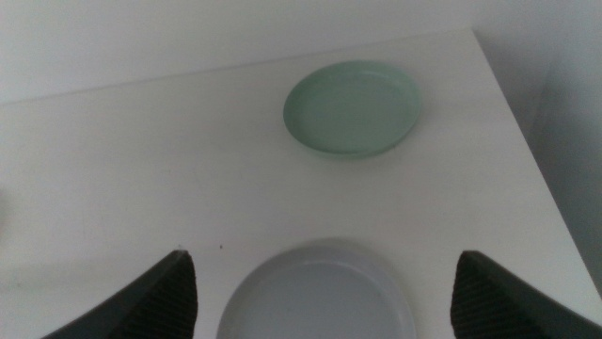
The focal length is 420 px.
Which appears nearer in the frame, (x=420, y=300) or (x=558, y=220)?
(x=420, y=300)

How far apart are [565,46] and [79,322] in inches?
30.07

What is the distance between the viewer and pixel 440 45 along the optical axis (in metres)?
0.651

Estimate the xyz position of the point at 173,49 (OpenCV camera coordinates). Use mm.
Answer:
(-193, -195, 680)

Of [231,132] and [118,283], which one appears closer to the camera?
[118,283]

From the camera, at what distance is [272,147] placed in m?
0.573

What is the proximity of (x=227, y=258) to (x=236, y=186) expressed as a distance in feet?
0.336

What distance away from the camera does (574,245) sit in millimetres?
409

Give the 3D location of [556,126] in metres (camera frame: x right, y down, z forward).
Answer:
(0.437, -0.075, 0.713)

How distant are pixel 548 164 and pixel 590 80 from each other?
191 mm

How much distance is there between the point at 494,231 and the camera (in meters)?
0.434

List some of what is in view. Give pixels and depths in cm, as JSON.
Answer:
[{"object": "grey bowl", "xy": [316, 294], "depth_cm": 41.9}, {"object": "green bowl", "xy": [353, 106], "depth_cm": 59.4}]

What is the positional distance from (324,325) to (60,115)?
574 mm

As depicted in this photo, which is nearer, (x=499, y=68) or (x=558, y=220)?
(x=558, y=220)

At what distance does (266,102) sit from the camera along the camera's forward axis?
639 millimetres

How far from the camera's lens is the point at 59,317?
1.495ft

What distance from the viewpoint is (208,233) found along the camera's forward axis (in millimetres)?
495

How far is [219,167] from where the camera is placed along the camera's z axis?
0.565 m
